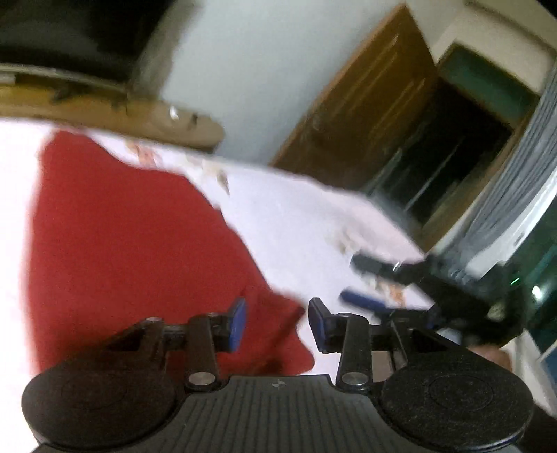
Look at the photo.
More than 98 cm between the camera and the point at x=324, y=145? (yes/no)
yes
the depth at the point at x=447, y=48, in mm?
That's 1262 mm.
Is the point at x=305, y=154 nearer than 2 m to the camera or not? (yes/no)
yes
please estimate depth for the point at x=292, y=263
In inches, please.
Around 14.9 in.
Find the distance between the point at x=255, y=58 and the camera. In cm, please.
Its depth is about 96.1 cm.
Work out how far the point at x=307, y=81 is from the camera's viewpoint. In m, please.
About 1.192 m from the camera.
